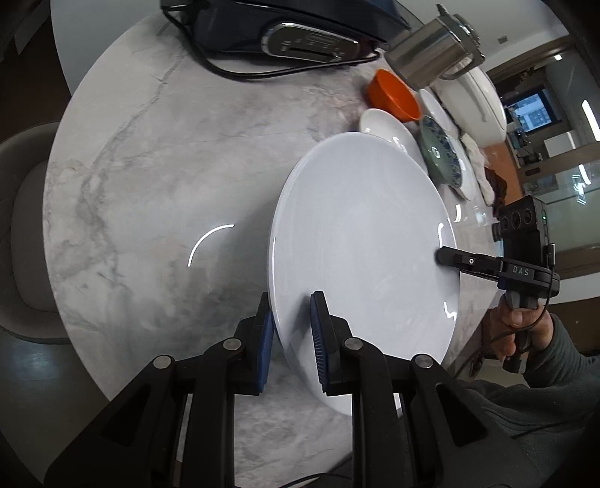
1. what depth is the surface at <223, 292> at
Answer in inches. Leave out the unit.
7.9
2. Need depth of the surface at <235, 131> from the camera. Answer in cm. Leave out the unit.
23.2
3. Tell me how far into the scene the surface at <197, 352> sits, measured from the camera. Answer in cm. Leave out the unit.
18.0
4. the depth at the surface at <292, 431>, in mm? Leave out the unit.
201
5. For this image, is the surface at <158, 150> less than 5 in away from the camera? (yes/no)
no
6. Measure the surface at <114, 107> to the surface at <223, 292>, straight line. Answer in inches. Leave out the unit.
9.5
